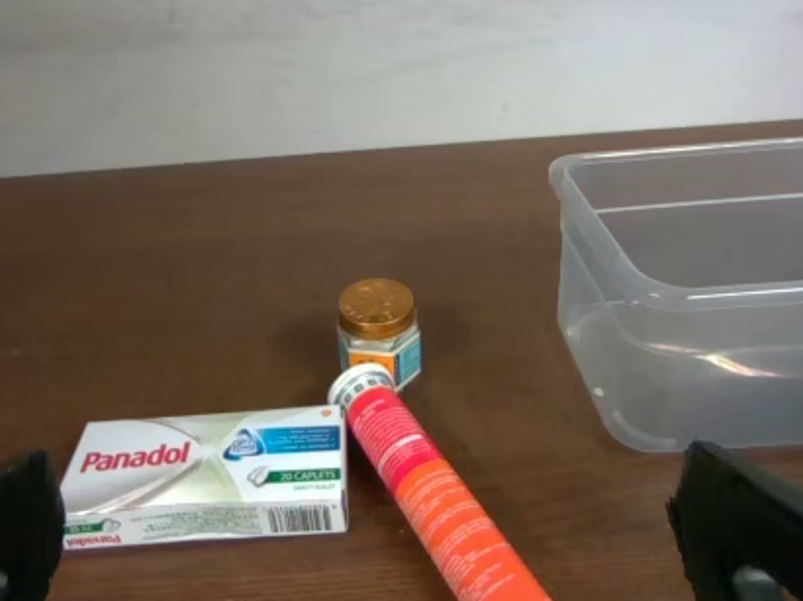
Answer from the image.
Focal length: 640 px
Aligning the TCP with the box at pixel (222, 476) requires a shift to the left.
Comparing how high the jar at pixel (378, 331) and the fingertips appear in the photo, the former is higher.
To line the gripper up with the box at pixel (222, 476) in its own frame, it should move 6cm left and 13cm down.
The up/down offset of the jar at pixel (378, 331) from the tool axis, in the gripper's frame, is 10cm down.
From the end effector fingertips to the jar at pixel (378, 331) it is 22cm.
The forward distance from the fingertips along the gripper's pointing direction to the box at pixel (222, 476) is 13cm.
